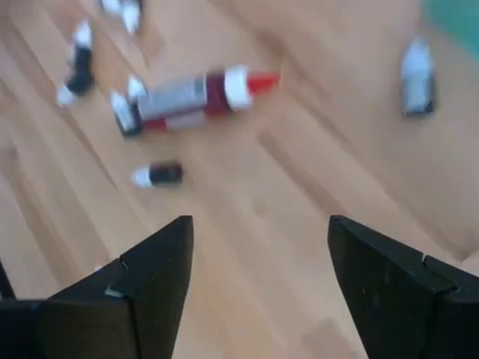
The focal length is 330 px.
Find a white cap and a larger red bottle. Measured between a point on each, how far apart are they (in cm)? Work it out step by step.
White cap: pixel (237, 91), depth ~ 24.0 cm
Larger red bottle: pixel (180, 106), depth ~ 25.3 cm
Gap across the image ~ 4.5 cm
Depth gap = 25.3 - 24.0 = 1.3 cm
Total distance = sqrt(gap across the image**2 + depth gap**2) = sqrt(4.5**2 + 1.3**2) = 4.7 cm
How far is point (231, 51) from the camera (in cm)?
27.6
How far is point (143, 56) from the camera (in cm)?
31.6
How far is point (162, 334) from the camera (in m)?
0.074
